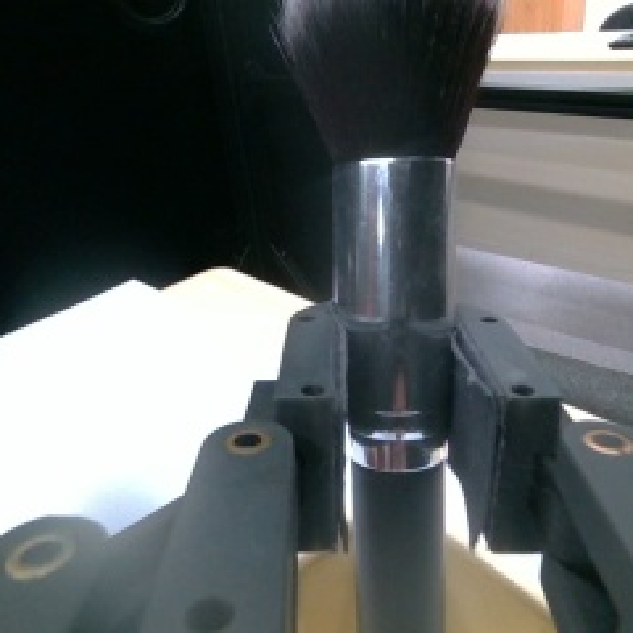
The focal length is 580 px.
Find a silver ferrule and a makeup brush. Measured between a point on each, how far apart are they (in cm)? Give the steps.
Silver ferrule: at (391, 191), depth: about 8.8 cm
Makeup brush: at (386, 56), depth: about 8.1 cm
Difference across the image: about 1.7 cm
Depth difference = 8.8 - 8.1 = 0.7 cm
Total distance = sqrt(difference across the image^2 + depth difference^2) = sqrt(1.7^2 + 0.7^2) = 1.8 cm
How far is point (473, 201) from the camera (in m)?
1.526
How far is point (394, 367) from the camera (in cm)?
9.6
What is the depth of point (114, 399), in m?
0.411
